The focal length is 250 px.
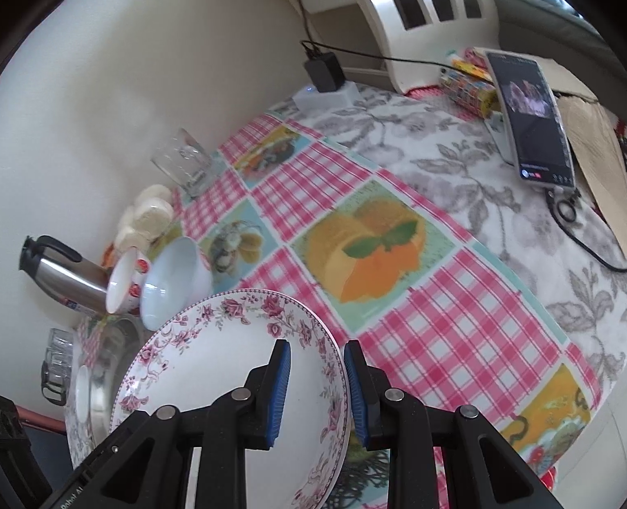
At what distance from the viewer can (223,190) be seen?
0.380 metres

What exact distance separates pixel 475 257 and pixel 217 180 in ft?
1.354

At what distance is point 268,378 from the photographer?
0.085 meters

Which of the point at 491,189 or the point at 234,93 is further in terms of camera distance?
the point at 234,93

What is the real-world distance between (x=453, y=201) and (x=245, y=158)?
0.340 m

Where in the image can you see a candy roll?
[469, 89]

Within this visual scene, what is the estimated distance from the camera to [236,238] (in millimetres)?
307

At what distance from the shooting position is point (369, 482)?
0.401ft

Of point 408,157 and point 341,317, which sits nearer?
point 341,317

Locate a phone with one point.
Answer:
(530, 116)

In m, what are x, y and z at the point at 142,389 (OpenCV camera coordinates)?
(-0.136, 0.102, 0.142)

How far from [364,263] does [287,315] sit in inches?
3.54

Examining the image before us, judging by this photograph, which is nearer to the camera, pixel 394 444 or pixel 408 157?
pixel 394 444

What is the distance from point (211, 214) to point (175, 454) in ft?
1.162

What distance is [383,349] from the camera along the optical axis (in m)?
0.174

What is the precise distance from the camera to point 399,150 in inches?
10.49

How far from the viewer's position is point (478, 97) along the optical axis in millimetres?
228

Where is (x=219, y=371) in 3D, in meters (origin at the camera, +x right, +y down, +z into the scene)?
(-0.072, 0.087, 0.165)

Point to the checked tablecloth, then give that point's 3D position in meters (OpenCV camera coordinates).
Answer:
(432,304), at (0.091, 0.036, 0.174)

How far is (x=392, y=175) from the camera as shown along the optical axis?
0.251m
